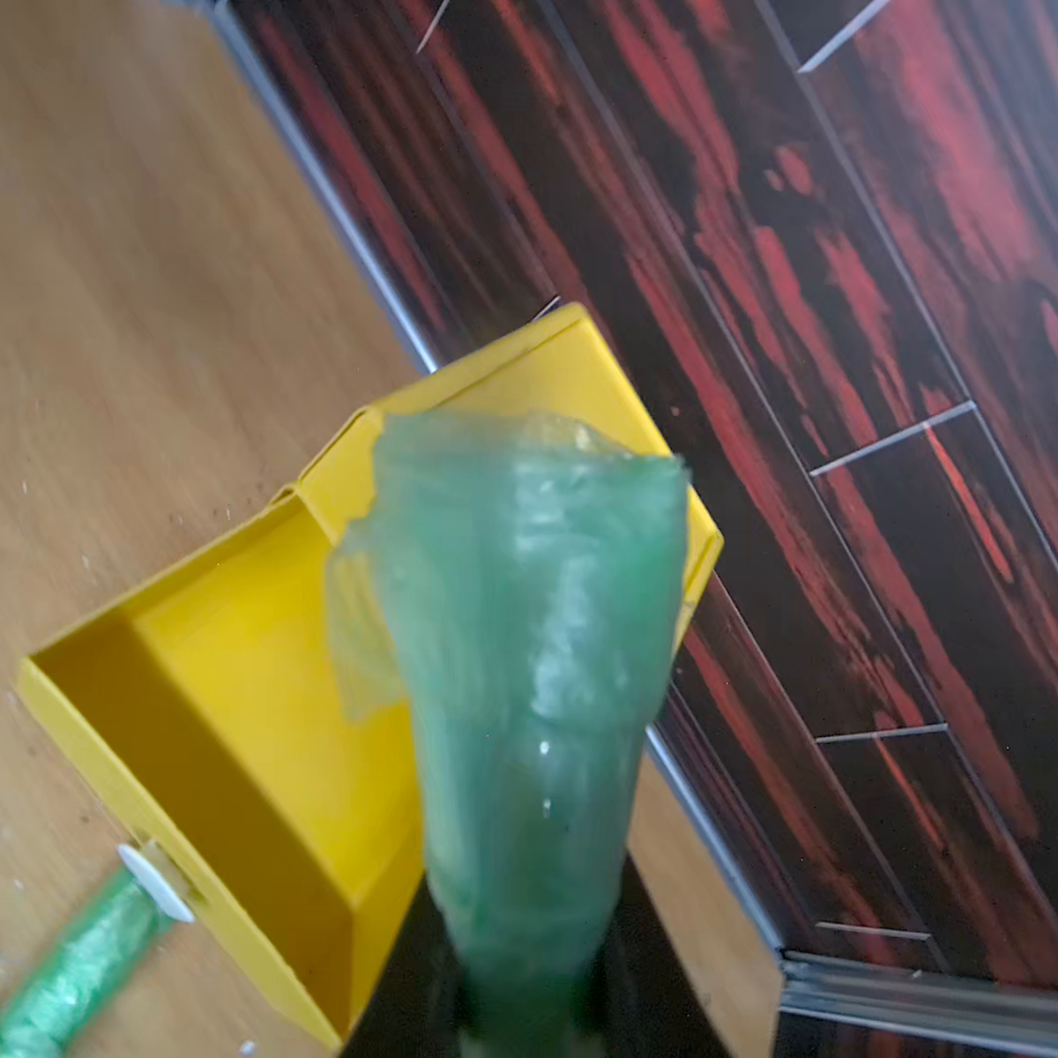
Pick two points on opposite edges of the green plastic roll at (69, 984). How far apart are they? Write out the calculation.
Actual size ≈ 3.2 cm
Edge pixels: (42, 962), (99, 1010)
Size in pixels = √((99 − 42)² + (1010 − 962)²) = 75 px
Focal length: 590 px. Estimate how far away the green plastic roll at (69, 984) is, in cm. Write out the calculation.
Distance = focal length × actual size / size in pixels = 590 × 3.2 / 75 = 25.2 cm
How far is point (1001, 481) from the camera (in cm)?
39.8
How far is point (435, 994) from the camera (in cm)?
6.3
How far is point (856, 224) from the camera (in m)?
0.385
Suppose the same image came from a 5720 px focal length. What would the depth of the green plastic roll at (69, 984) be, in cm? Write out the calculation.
Distance = focal length × actual size / size in pixels = 5720 × 3.2 / 75 = 244.1 cm
